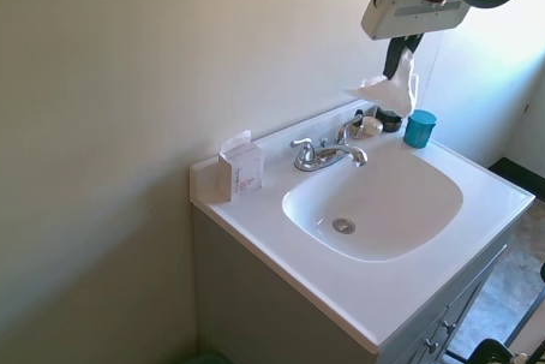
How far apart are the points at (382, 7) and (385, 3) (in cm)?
0.8
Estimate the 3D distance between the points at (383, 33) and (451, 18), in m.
0.142
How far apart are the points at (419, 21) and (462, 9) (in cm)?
8.9
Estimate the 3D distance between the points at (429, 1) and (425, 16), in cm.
3.6
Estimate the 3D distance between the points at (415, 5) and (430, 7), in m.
0.035
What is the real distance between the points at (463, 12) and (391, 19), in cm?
15.5
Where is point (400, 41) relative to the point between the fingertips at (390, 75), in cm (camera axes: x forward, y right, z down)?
-7.8, 0.2, -2.9
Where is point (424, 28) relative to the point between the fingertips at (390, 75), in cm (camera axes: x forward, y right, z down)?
-8.8, 4.0, -4.6
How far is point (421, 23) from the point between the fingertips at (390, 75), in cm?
11.7
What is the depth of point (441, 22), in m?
0.774
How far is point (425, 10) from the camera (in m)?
0.735
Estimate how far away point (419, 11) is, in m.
0.731
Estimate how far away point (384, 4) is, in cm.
68.3
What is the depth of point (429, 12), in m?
0.740
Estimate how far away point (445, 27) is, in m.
0.790
